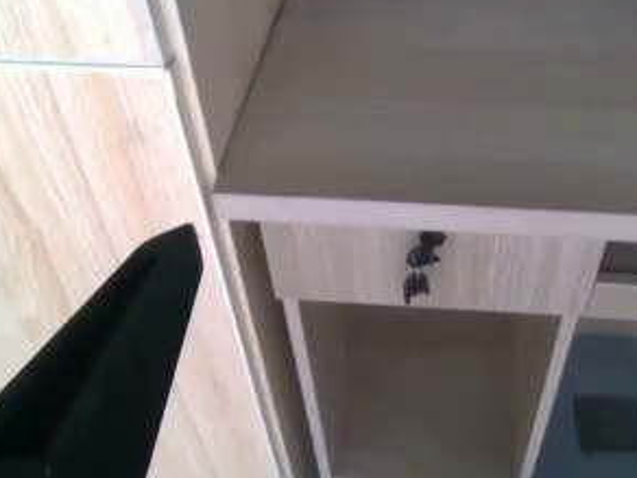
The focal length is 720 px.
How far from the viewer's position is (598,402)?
1.074m

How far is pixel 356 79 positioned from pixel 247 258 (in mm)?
184

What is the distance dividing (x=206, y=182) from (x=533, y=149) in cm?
25.7

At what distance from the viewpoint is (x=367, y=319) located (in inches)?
42.54

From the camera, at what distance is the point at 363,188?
54.7 cm

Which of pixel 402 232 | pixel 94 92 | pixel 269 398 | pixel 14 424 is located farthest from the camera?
pixel 269 398

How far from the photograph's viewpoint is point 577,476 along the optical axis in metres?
1.001

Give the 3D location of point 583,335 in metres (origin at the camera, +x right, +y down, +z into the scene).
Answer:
(0.449, 0.163, 1.167)

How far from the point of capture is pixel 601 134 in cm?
57.2

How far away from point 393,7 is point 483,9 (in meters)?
0.088

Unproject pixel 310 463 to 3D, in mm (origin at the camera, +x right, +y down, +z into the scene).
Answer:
(-8, 295, 934)

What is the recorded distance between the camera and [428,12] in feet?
2.320

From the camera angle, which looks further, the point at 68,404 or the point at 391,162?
the point at 391,162

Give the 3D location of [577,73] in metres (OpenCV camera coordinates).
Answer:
(0.232, -0.148, 0.627)

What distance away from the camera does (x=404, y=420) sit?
0.978 m

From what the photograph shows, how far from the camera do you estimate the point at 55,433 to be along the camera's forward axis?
3.59 inches

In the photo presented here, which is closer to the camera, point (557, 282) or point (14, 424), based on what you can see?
point (14, 424)

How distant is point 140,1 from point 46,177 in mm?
173

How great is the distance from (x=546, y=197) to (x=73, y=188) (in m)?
0.354

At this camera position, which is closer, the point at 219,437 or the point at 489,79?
the point at 489,79

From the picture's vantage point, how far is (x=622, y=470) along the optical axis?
1.001 meters

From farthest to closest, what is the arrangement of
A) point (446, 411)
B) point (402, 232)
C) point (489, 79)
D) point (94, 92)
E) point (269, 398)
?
point (446, 411) → point (269, 398) → point (489, 79) → point (402, 232) → point (94, 92)

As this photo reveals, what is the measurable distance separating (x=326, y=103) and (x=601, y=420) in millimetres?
727
